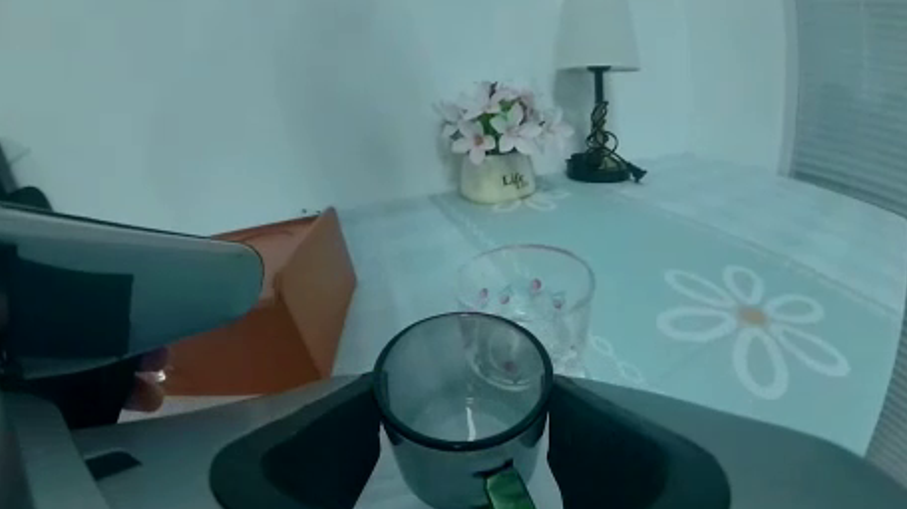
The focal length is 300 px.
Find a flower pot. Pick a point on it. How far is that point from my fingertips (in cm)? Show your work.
Where the fingertips would meet: at (448, 378), depth: about 10.7 cm
Flower pot: at (502, 162), depth: about 44.6 cm
Forward = object depth - fingertip depth = 44.6 - 10.7 = 33.9 cm
Right of the fingertips: about 6.0 cm
Down from the fingertips: about -16.6 cm
Total distance = sqrt(forward^2 + right^2 + down^2) = sqrt(33.9^2 + 6.0^2 + (-16.6)^2) = 38.2 cm
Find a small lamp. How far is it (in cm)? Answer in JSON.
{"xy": [597, 50], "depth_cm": 44.1}
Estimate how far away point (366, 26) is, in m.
0.419
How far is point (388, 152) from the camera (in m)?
0.508
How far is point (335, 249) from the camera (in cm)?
24.8
